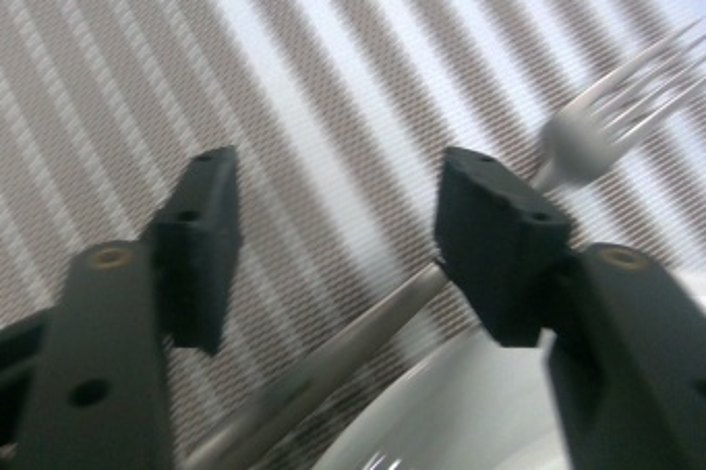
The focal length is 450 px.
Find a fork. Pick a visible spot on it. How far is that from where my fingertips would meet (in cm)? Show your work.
Where the fingertips would meet: pixel (330, 206), depth ≈ 10.8 cm
Fork: pixel (620, 108), depth ≈ 14.6 cm
Forward = object depth − fingertip depth = 14.6 − 10.8 = 3.8 cm
Right of the fingertips ≈ 9.7 cm
Down from the fingertips ≈ -3.4 cm
Total distance = √(forward² + right² + down²) = √(3.8² + 9.7² + (-3.4)²) = 11.0 cm
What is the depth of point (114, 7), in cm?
12.9
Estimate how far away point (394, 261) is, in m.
0.128
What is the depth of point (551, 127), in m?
0.142
